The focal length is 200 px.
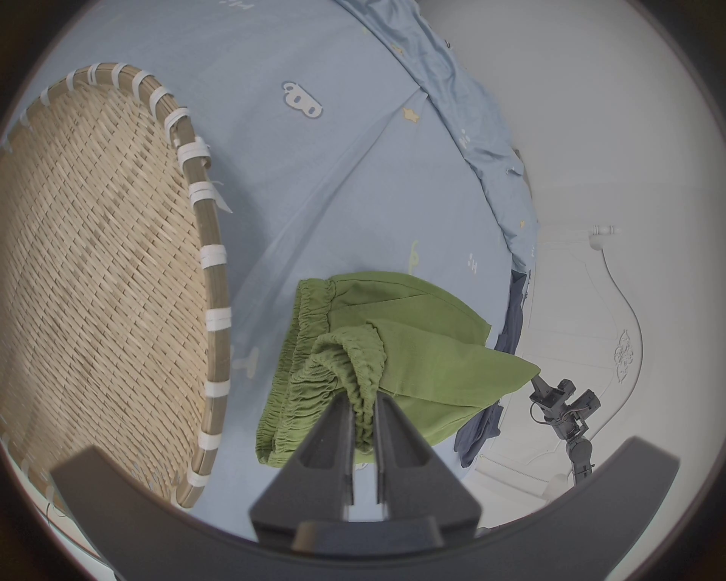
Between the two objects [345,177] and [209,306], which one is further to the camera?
[345,177]

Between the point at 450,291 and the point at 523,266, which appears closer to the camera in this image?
the point at 450,291

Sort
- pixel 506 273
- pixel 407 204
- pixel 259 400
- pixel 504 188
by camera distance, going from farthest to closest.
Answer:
1. pixel 506 273
2. pixel 504 188
3. pixel 407 204
4. pixel 259 400

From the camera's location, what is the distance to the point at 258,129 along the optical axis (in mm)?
126

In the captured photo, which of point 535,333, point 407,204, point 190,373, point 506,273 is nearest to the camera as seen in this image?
point 190,373

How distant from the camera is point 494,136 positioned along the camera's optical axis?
36.8 cm

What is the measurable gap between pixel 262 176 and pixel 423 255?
218 mm

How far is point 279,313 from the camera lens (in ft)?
0.501

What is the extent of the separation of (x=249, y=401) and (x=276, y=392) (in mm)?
25

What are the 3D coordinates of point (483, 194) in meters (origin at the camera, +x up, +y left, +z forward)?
(0.250, -0.313, 0.428)

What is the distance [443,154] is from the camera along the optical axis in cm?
30.4

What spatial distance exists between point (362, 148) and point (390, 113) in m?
0.101

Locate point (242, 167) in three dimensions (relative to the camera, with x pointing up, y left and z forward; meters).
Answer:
(0.098, 0.096, 0.125)

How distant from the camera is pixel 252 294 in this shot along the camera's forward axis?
0.136 metres

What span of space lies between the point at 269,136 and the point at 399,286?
198mm

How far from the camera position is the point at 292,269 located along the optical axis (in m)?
0.158

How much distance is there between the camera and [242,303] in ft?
0.431

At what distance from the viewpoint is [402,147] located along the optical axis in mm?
235

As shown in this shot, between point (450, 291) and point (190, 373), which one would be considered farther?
point (450, 291)

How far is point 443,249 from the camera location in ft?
0.993

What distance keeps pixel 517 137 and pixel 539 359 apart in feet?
4.496

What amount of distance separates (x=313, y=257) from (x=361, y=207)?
77 millimetres

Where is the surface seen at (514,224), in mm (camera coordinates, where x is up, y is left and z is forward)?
(211, -480, 506)
